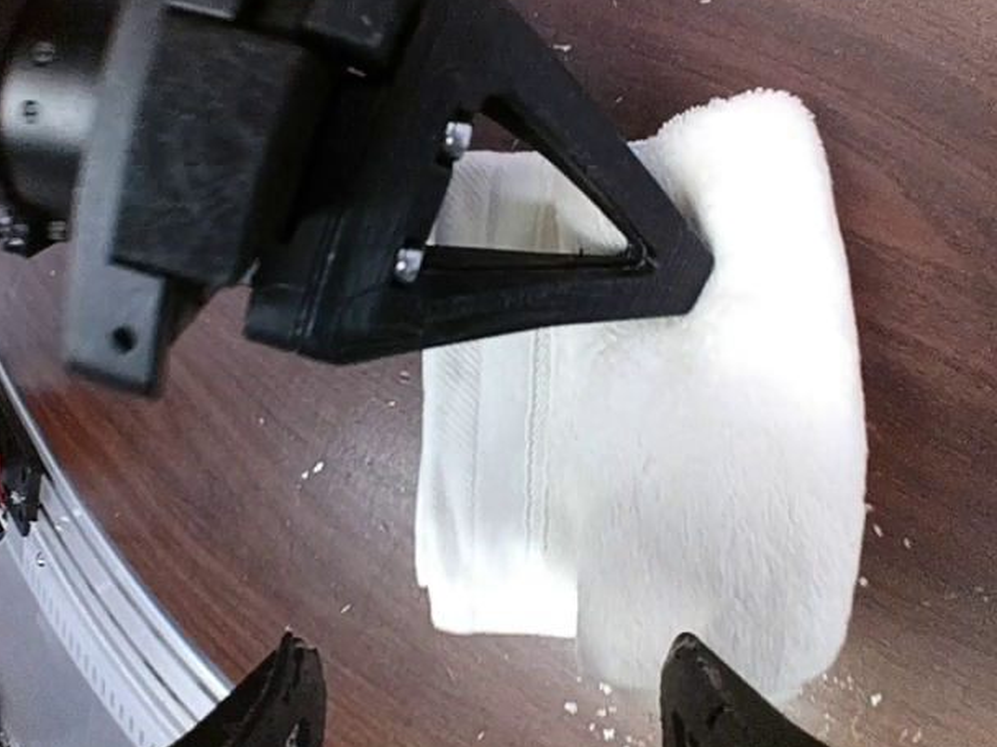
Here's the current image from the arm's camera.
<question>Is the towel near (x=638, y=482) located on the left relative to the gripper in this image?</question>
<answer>No</answer>
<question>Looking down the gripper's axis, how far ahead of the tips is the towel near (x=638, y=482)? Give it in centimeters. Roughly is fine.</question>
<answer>3cm</answer>
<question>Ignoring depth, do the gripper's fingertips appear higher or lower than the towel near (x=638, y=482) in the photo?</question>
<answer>Lower</answer>
